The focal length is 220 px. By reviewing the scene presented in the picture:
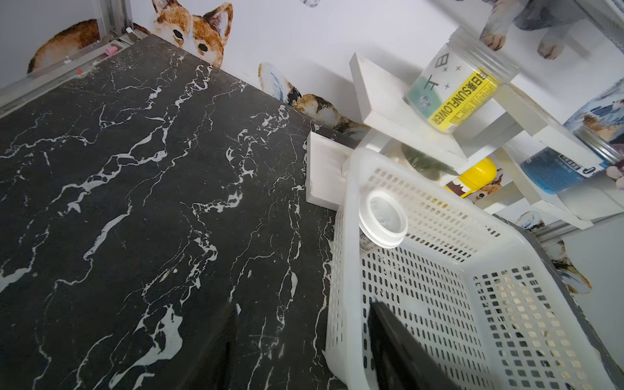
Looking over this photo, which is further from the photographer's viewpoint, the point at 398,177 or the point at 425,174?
the point at 425,174

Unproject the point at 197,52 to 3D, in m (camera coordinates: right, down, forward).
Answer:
(-0.219, -0.263, 0.445)

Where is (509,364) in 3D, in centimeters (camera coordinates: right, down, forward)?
(28.7, 22.8, 30.5)

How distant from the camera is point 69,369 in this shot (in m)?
0.156

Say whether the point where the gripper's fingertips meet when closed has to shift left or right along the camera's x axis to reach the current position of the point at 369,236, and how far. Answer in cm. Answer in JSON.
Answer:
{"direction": "right", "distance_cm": 7.4}

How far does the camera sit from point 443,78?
0.256 metres

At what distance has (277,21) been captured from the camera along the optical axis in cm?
39.3

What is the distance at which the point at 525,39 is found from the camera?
1.198 feet

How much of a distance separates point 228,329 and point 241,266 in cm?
17.5

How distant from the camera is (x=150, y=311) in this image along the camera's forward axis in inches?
7.57

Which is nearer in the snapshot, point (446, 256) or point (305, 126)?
point (446, 256)

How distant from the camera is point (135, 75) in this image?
0.334 meters

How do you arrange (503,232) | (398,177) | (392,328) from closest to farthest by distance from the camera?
(392,328)
(398,177)
(503,232)

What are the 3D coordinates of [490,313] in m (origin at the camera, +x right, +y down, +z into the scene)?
(0.296, 0.184, 0.348)

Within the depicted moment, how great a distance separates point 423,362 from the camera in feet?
0.211

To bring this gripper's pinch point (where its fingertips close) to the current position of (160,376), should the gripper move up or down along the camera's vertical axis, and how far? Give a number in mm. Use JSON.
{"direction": "down", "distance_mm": 88}

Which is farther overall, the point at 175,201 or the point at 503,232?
the point at 503,232

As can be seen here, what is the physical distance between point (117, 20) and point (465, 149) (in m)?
0.640

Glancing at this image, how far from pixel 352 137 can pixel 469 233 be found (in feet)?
0.971

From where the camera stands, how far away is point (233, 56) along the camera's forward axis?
442mm

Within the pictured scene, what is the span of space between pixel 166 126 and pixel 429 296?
17.80 inches

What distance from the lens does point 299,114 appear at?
46.6 centimetres

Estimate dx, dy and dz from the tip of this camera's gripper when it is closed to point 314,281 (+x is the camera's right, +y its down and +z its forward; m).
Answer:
(0.011, 0.057, 0.179)

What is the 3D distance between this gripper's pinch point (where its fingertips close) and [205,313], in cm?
16.0

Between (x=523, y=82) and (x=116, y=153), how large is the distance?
667 millimetres

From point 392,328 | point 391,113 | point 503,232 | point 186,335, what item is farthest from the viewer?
point 503,232

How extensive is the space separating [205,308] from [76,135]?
0.236 meters
